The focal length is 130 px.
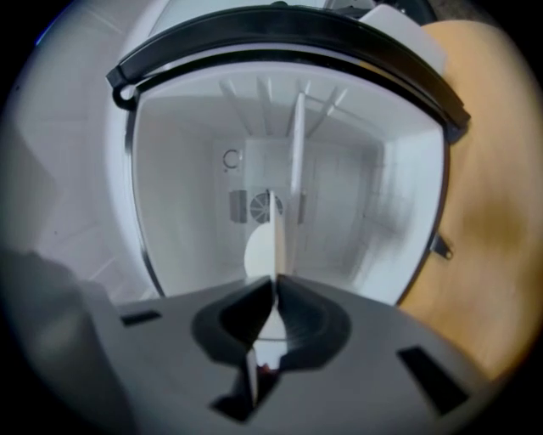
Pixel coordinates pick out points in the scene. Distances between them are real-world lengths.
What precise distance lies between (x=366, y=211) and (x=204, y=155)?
38.5cm

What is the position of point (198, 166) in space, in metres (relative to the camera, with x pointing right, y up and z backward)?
(-0.147, 0.095, -0.220)

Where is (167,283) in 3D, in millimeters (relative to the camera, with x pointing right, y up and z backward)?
(-167, -107, -153)

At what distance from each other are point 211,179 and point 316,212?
27.3cm

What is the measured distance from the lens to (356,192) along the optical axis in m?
0.293

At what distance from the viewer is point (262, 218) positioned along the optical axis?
0.322m

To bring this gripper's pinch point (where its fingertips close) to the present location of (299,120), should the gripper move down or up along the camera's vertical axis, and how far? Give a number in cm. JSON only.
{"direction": "up", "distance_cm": 15.6}

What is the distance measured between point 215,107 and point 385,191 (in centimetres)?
32.3

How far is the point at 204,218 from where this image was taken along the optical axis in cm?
26.4

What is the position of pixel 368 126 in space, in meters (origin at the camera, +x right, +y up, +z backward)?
(0.149, 0.140, -0.148)

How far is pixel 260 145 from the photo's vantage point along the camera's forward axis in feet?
0.911

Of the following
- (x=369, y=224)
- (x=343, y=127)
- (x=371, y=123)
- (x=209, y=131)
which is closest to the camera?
(x=371, y=123)

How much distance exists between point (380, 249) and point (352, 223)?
0.375 ft

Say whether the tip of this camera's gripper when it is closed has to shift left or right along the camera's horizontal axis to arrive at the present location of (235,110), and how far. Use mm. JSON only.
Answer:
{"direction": "left", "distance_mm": 46}

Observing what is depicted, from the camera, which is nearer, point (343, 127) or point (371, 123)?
point (371, 123)

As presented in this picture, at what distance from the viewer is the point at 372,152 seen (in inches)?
8.90

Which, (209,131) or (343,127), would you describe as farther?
(209,131)

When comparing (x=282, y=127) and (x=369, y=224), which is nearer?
(x=282, y=127)

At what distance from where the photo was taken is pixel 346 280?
0.291m

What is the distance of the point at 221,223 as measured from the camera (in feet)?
1.093

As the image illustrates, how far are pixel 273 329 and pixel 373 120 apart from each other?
37.5cm

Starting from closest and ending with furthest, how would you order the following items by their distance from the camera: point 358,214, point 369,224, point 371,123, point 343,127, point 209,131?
point 371,123 < point 343,127 < point 209,131 < point 369,224 < point 358,214

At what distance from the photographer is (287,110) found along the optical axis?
147 mm

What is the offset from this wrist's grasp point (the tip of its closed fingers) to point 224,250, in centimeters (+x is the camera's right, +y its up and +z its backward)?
(-13.6, -4.8, -24.6)

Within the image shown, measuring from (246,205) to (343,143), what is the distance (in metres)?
0.274

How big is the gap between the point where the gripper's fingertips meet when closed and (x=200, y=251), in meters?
0.203

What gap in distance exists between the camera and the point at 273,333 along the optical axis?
0.180 meters
